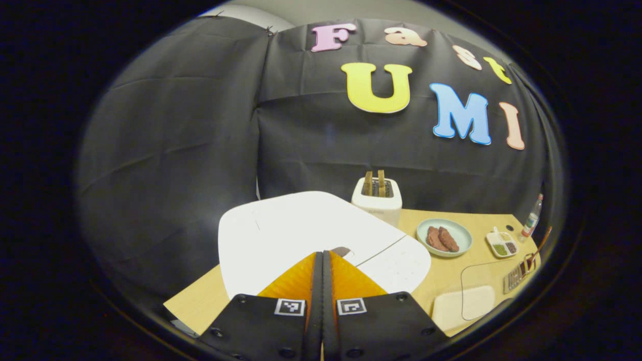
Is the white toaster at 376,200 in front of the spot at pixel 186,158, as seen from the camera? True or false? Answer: True.
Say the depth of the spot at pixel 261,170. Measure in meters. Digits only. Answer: 0.962
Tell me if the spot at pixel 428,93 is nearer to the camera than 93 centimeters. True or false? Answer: True.
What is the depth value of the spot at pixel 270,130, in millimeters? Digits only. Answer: 868
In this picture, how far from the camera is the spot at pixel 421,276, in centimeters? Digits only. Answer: 10.8
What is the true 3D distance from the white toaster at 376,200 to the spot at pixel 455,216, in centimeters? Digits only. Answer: 49.3
